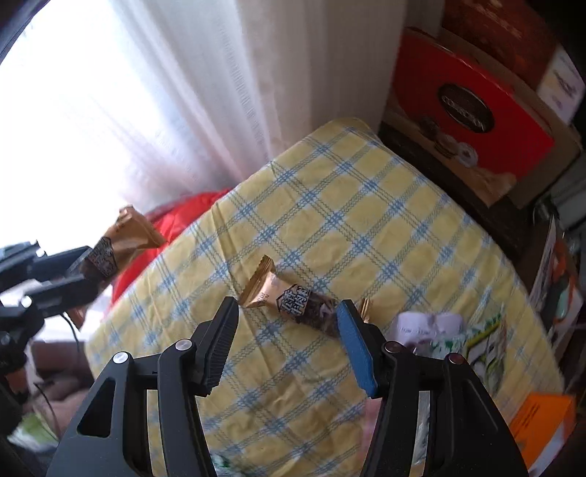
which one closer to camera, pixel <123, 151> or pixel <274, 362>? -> pixel <274, 362>
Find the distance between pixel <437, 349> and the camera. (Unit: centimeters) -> about 10.6 cm
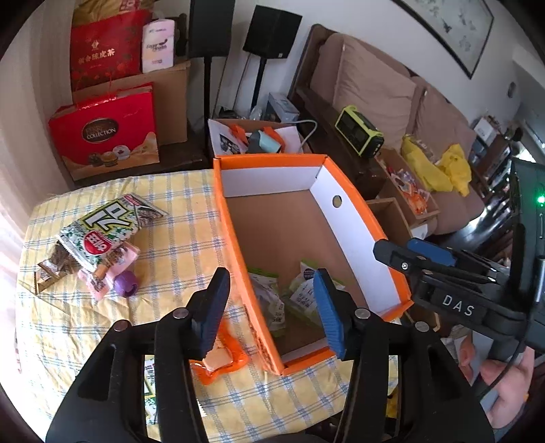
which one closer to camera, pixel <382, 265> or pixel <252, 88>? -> pixel <382, 265>
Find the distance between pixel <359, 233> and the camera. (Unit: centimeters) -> about 27.6 cm
